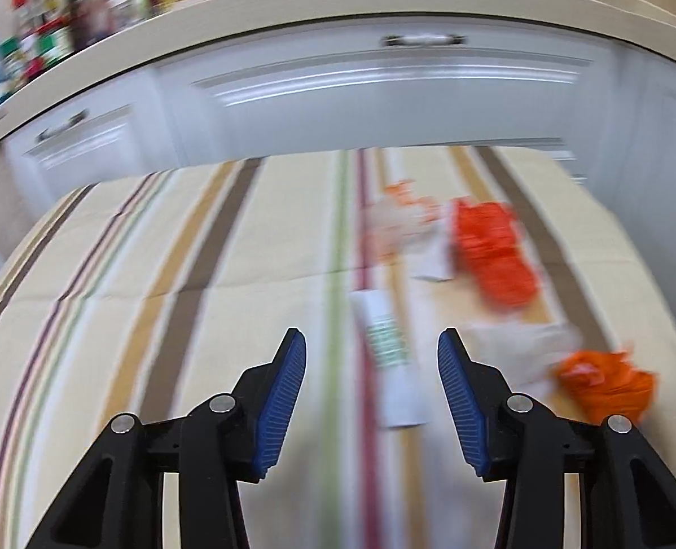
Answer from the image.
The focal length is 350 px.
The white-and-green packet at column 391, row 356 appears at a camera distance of 0.194 metres.
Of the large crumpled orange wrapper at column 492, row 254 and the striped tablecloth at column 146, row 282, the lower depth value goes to the large crumpled orange wrapper.
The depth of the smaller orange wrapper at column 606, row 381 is 0.136 metres.
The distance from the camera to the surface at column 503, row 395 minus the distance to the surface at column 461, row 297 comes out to -0.148 metres.
